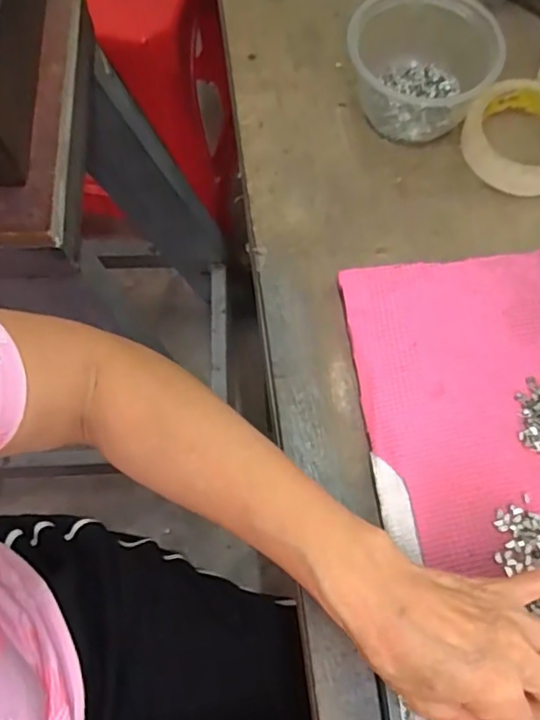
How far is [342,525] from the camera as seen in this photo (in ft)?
1.02

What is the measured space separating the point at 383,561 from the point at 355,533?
20 mm

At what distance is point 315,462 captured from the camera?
40.3 centimetres

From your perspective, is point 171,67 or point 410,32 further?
point 171,67

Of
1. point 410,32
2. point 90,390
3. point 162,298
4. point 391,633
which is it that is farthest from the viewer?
point 162,298

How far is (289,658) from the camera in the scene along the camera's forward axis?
54.8cm

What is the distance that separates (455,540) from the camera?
36.7 cm

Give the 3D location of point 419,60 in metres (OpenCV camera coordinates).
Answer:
(0.122, -0.238, 0.513)

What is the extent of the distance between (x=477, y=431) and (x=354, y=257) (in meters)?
0.16

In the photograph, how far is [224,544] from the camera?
103.5cm

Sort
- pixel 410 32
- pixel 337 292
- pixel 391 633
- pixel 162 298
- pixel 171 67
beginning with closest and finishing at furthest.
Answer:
pixel 391 633, pixel 337 292, pixel 410 32, pixel 171 67, pixel 162 298

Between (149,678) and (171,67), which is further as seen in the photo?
(171,67)

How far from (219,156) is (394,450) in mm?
875

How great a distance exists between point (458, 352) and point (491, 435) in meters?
0.06

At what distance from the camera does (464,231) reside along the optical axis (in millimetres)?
473

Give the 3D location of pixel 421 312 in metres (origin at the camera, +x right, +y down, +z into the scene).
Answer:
(0.110, -0.033, 0.434)

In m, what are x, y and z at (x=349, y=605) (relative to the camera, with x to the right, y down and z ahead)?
(0.041, 0.126, 0.293)

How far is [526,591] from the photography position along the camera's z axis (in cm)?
30.6

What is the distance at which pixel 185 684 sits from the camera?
0.53 meters

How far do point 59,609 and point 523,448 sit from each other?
1.211 feet

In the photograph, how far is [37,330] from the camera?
0.34 meters

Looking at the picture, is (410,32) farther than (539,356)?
Yes

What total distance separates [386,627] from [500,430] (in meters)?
0.17
